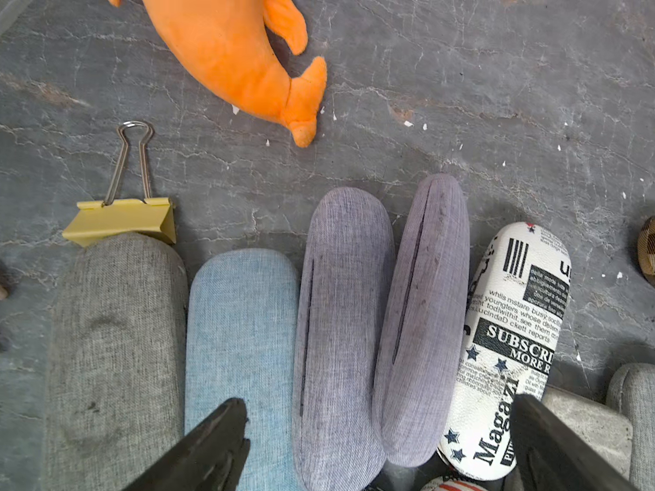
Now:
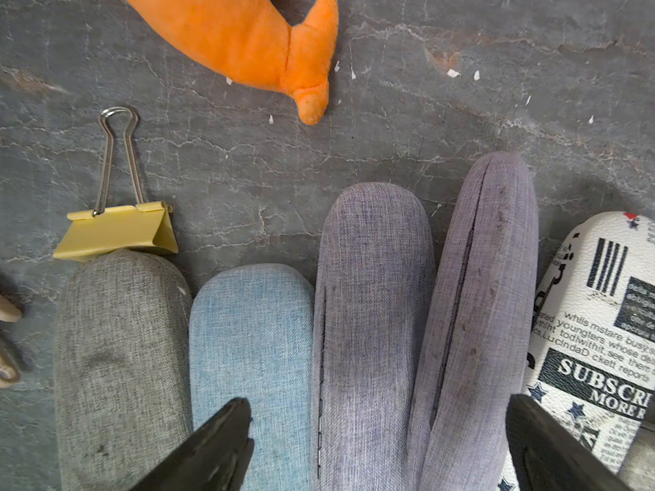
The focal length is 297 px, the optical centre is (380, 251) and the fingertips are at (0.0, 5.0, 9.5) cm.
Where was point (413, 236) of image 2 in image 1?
[379, 229]
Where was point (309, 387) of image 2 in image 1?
[293, 345]
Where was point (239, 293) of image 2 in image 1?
[238, 267]
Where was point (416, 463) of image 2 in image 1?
[381, 394]
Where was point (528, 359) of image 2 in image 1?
[465, 327]
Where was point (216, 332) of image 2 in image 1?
[216, 298]
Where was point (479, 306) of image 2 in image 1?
[427, 271]
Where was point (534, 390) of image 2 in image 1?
[470, 351]
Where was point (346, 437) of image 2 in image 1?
[327, 373]
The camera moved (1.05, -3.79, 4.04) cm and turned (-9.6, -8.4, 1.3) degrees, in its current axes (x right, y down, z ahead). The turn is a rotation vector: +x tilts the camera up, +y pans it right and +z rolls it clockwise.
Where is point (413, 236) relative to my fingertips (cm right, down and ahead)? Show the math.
Same point in image 1: (379, 229)
Lens distortion: small
With the camera's turn undone = (379, 229) rotated by (9.6, 8.4, -1.3) degrees = (422, 177)
Disparity in y = 177 - 236 = -59 px
Pixels from centre = 177 - 251 = -74 px
Depth = (focal length * move down - pixels from centre * move ahead) / disparity = (297 * (-3.79) - (-74) * 4.04) / (-59) = (-1125.63 - (-298.96)) / (-59) = -826.67 / (-59) = 14.0 cm
Right of the camera = (x - centre x) * depth / focal length = (413 - 380) * 14.0 / 297 = 1.6 cm
Down from the camera = (y - centre y) * depth / focal length = (236 - 251) * 14.0 / 297 = -0.7 cm
From the fingertips = (right, down, depth) - fingertips = (1.6, -0.7, 14.0) - (0.0, 5.0, 9.5) = (1.6, -5.7, 4.5) cm
Would closing now pinch that exact spot? no
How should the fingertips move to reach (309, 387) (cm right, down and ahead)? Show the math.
Same point in image 1: (293, 345)
Lens distortion: small
With the camera's turn undone = (293, 345) rotated by (9.6, 8.4, -1.3) degrees = (342, 292)
Disparity in y = 292 - 387 = -95 px
Pixels from centre = 292 - 251 = 41 px
Depth = (focal length * move down - pixels from centre * move ahead) / disparity = (297 * (-3.79) - 41 * 4.04) / (-95) = (-1125.63 - 165.64) / (-95) = -1291.27 / (-95) = 13.6 cm
Right of the camera: about -3.3 cm
Down from the camera: about 5.9 cm
From the fingertips = (right, down, depth) - fingertips = (-3.3, 5.9, 13.6) - (0.0, 5.0, 9.5) = (-3.3, 0.9, 4.1) cm
Would closing now pinch that exact spot? no
